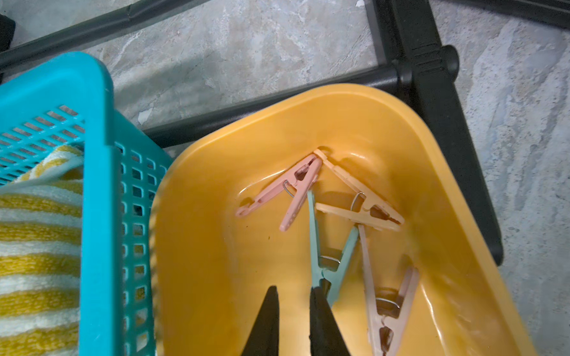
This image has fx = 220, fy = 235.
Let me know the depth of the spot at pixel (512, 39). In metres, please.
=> 0.160 metres
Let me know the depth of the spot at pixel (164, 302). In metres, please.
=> 0.125 metres
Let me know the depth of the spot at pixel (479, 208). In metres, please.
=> 0.119 metres
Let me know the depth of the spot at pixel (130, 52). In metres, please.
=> 0.278 metres
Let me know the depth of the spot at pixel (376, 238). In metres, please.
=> 0.159 metres
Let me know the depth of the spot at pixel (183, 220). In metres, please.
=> 0.152 metres
